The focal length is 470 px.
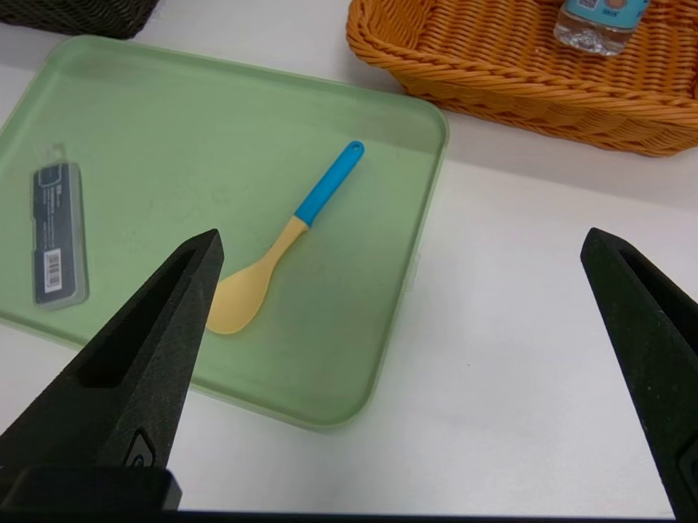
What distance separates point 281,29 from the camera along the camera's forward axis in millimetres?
447

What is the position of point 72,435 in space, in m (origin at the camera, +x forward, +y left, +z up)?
(0.066, 0.038, -0.024)

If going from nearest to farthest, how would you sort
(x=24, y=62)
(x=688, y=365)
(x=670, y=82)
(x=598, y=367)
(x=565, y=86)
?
(x=688, y=365) < (x=565, y=86) < (x=598, y=367) < (x=670, y=82) < (x=24, y=62)

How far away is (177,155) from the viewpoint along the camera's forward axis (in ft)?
1.334

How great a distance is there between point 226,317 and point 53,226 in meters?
0.165

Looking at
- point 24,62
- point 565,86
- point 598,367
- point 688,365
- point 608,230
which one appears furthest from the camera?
point 24,62

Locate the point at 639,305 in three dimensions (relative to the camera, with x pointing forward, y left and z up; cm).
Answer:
(8.9, -5.6, -0.9)

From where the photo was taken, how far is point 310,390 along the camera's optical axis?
1.068 ft

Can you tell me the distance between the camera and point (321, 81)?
15.98 inches

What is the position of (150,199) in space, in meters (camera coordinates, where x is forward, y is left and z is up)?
(0.394, 0.164, 0.051)

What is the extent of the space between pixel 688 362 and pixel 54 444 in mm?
95

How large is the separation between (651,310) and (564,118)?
0.982 ft

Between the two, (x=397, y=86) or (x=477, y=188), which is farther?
(x=397, y=86)

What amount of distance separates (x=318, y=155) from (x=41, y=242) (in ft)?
0.752

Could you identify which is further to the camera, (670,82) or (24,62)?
(24,62)

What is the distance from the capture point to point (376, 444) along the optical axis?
1.017 ft

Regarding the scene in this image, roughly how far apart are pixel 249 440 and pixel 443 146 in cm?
26.3

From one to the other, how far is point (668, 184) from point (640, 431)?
186 millimetres

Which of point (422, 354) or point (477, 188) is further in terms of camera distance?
point (477, 188)

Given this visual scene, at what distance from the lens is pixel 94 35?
45.2 centimetres

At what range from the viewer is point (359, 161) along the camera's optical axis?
0.371 metres

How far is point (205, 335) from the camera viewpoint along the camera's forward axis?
347mm

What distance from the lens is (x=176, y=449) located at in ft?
1.060
